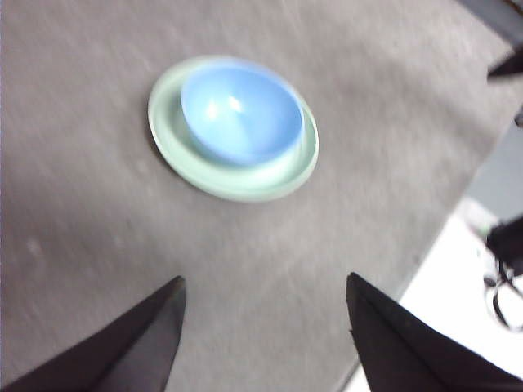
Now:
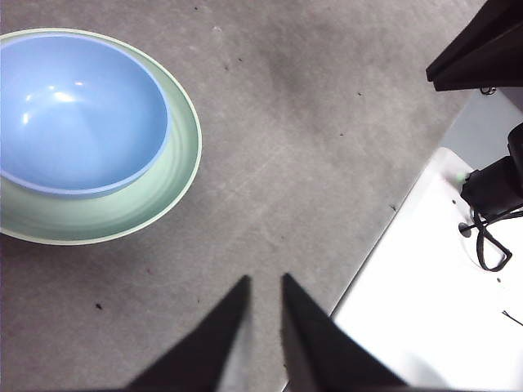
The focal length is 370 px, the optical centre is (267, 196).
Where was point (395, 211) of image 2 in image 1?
[418, 264]
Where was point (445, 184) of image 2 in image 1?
[470, 234]
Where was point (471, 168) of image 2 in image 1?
[495, 216]
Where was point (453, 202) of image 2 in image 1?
[478, 254]
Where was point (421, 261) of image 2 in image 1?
[445, 314]
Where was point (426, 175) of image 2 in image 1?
[450, 227]
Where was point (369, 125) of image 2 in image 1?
[392, 178]
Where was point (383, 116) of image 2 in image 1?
[406, 169]
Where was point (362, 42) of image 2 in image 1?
[385, 98]
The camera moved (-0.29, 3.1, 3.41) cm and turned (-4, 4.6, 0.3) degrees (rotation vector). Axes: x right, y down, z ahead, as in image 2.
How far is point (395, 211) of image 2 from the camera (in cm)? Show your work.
In image 1: (418, 264)
Lens distortion: small
With the camera's turn undone = (418, 264) rotated by (4, -4.6, -0.3) degrees = (383, 235)
Shift in y = 235 - 211 = 24 px
Pixels from centre = 235 - 196 = 39 px
Depth = (focal length × move down - pixels from centre × move ahead) / shift = (370 × 3.1 - 39 × 3.41) / 24 = (1147 - 132.99) / 24 = 1014.01 / 24 = 42.3 cm
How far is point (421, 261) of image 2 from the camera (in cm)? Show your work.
In image 1: (445, 314)
Lens distortion: small
With the camera's turn undone = (445, 314) rotated by (4, -4.6, -0.3) degrees = (407, 282)
Shift in y = 282 - 261 = 21 px
Pixels from centre = 282 - 196 = 86 px
Depth = (focal length × move down - pixels from centre × move ahead) / shift = (370 × 3.1 - 86 × 3.41) / 21 = (1147 - 293.26) / 21 = 853.74 / 21 = 40.7 cm
